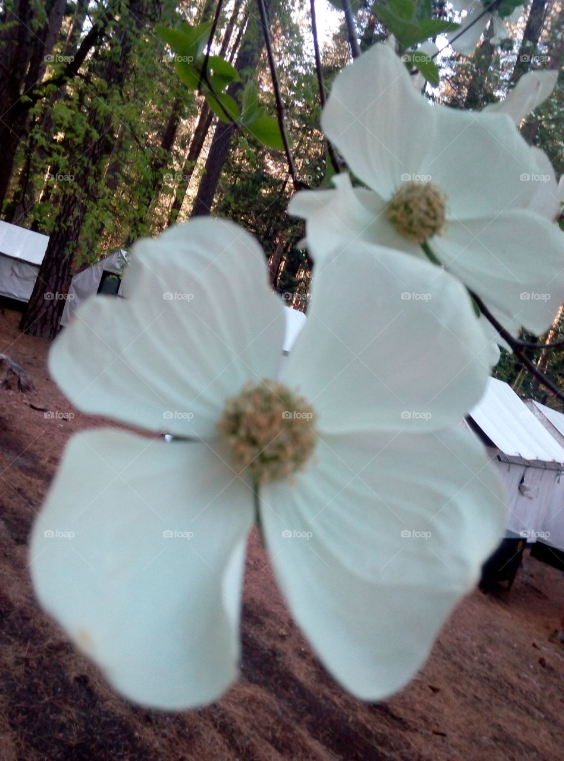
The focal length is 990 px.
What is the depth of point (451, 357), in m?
0.21
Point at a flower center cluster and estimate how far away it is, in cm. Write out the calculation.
Location: (268, 431)
Edges: (251, 382), (284, 478)
Size in pixels = √((284 − 251)² + (478 − 382)²) = 102 px
Actual size ≈ 2.2 cm
Depth = focal length × actual size / size in pixels = 990 × 2.2 / 102 = 21.4 cm
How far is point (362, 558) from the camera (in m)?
0.21
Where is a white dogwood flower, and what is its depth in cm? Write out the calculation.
Location: (240, 454)
Edges: (60, 622), (468, 310)
Size in pixels = √((468 − 60)² + (622 − 310)²) = 514 px
Actual size ≈ 10.9 cm
Depth = focal length × actual size / size in pixels = 990 × 10.9 / 514 = 21.0 cm
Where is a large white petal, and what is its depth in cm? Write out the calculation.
Location: (147, 564)
Edges: (112, 431), (181, 708)
Size in pixels = √((181 − 112)² + (708 − 431)²) = 285 px
Actual size ≈ 5.9 cm
Depth = focal length × actual size / size in pixels = 990 × 5.9 / 285 = 20.5 cm
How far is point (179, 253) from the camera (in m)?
0.21
